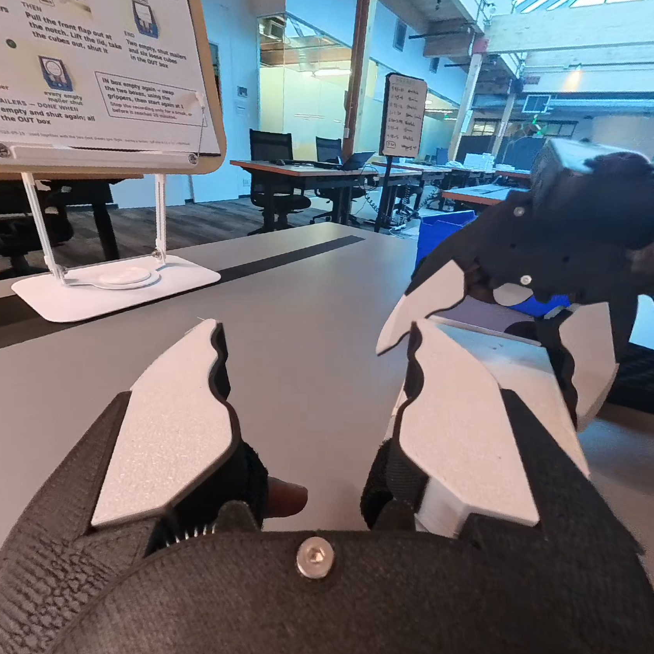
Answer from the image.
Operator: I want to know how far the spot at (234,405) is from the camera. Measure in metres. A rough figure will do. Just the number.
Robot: 0.25
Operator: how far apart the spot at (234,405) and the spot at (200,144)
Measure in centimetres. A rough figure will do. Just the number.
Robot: 37
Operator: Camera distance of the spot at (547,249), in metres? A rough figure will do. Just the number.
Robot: 0.20
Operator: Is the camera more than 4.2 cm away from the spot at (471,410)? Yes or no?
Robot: yes
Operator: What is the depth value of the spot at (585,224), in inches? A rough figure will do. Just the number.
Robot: 5
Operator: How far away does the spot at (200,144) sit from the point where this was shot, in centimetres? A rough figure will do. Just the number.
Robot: 43
